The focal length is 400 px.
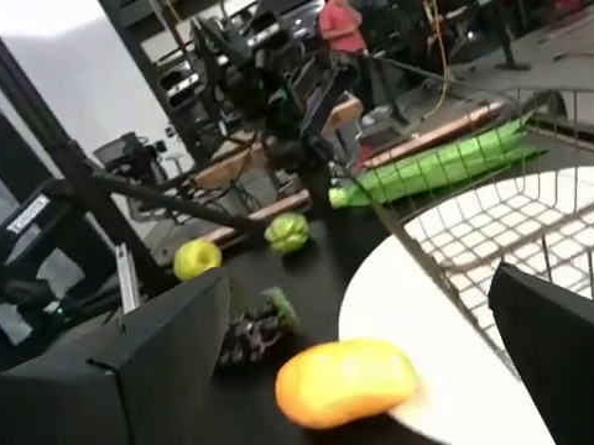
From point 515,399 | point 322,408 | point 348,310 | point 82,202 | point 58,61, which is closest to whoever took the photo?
point 515,399

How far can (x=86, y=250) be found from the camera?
370.4cm

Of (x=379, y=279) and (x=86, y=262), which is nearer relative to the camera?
(x=379, y=279)

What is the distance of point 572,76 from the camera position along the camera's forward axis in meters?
3.055

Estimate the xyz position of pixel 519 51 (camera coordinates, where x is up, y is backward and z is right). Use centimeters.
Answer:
(188.5, -419.3, 244.0)

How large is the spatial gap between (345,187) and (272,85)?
194mm

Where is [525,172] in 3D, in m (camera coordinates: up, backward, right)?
(0.067, -0.509, 0.303)

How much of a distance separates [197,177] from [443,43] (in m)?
3.524

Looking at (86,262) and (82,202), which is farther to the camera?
(86,262)

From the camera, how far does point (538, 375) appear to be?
8.2 centimetres

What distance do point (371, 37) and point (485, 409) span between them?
4.415 metres

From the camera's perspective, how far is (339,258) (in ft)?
1.788

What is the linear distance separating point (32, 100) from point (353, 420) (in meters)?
0.663

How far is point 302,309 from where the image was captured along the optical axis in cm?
48.1

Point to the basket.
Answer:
(581, 211)

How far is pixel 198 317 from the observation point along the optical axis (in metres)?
0.087

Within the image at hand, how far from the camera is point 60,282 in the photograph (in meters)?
3.367

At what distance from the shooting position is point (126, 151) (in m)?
1.751
